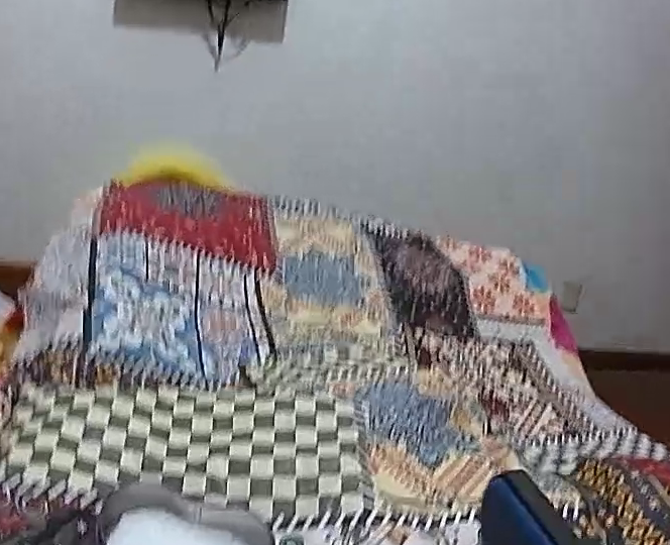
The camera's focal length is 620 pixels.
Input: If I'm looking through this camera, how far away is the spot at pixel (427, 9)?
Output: About 1487 mm
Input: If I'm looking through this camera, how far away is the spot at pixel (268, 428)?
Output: About 423 mm
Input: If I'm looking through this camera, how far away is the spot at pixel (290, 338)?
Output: About 696 mm
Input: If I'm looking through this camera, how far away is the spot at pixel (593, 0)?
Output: About 1560 mm
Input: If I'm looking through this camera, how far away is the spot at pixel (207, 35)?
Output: About 1402 mm
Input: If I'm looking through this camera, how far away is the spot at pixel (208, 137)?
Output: About 1503 mm
